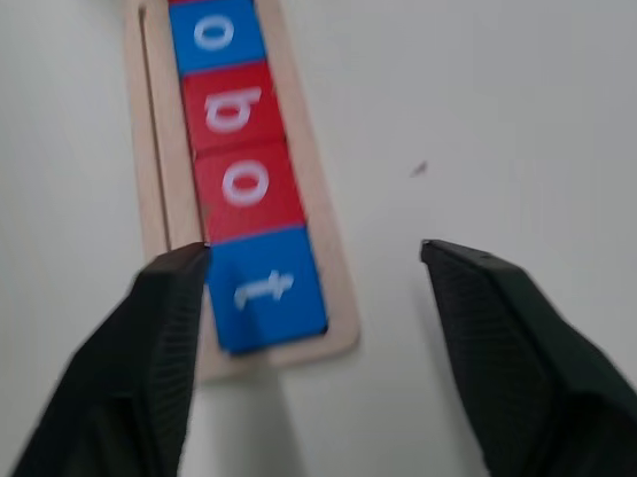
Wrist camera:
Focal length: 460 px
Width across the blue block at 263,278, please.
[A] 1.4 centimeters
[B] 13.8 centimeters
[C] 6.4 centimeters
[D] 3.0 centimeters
D
